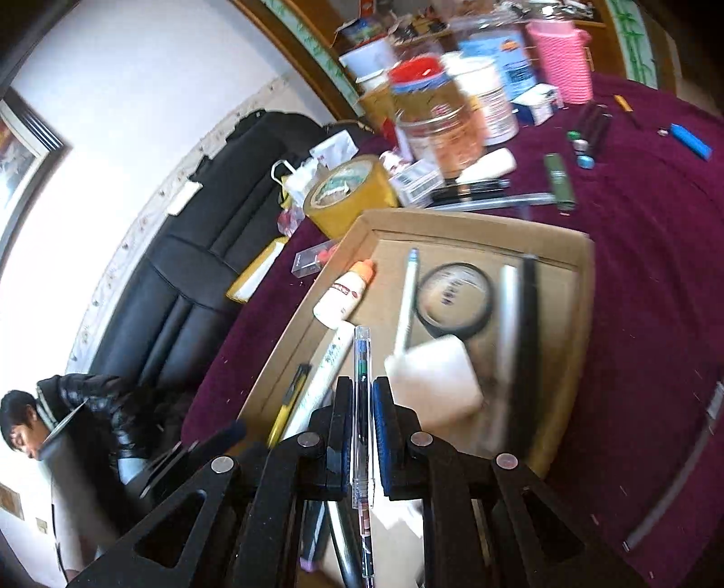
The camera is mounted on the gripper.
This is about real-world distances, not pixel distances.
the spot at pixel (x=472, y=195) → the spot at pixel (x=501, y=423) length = 8 inches
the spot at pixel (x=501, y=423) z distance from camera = 5 inches
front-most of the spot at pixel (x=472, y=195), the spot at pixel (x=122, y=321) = the spot at pixel (x=472, y=195)
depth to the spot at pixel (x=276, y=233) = 43 inches
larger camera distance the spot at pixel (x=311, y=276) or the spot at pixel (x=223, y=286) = the spot at pixel (x=223, y=286)
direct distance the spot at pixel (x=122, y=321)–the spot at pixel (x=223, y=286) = 19 inches
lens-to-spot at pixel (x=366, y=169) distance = 11 inches
